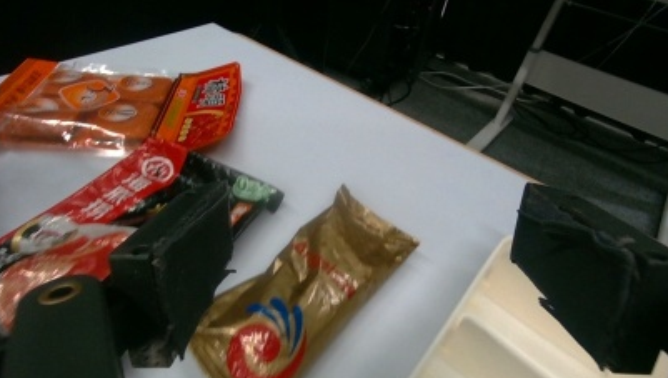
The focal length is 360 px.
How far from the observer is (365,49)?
1595 millimetres

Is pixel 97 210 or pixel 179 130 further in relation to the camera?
pixel 179 130

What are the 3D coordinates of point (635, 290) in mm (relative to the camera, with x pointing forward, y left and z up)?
(62, -52, -17)

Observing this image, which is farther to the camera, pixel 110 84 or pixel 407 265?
pixel 110 84

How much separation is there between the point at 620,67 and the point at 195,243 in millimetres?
1996

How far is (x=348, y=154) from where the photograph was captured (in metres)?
0.43

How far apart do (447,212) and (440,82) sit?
180.6 cm

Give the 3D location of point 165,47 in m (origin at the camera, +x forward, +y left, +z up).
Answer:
(0.568, 0.265, 0.224)

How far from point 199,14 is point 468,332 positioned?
4.969ft

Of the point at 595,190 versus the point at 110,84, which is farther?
the point at 595,190

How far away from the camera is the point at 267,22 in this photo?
153.5 cm

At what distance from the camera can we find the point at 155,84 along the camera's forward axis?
453 mm

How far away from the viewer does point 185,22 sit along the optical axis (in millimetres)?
1359

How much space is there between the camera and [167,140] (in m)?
0.36

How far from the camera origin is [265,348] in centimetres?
23.2

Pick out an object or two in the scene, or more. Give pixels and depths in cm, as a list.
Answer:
- gold packet (305, 307): 25.4 cm

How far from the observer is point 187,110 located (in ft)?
1.43

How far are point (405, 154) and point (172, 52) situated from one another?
15.46 inches
